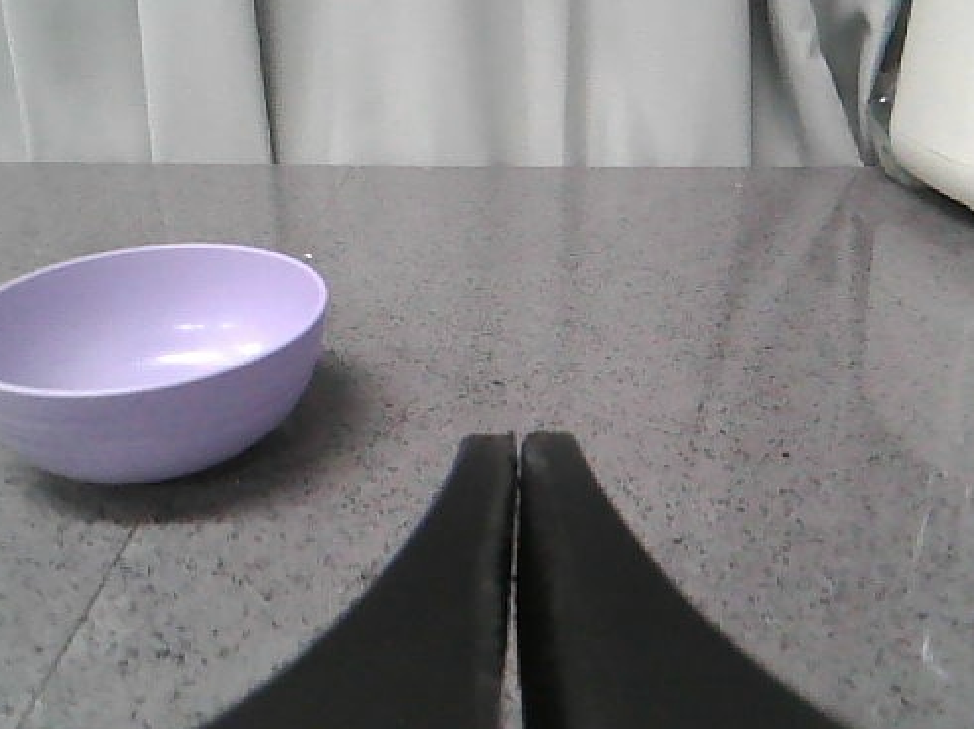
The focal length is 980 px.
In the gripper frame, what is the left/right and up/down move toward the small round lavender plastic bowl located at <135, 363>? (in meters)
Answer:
Left by 0.160 m, down by 0.117 m
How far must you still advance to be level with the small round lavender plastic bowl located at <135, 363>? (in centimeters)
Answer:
27.2 cm
